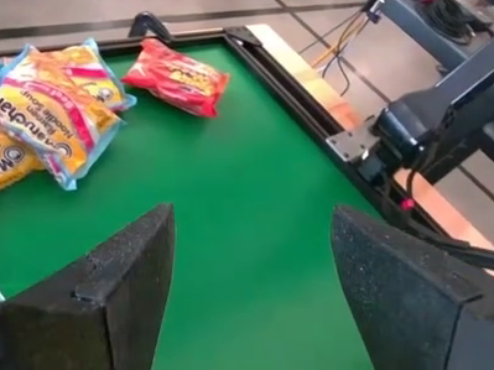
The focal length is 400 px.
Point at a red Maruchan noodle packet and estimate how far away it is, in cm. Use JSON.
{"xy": [180, 79], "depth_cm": 58.1}
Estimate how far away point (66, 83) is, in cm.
45.4
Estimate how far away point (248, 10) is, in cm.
291.0
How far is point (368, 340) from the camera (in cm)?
8.6
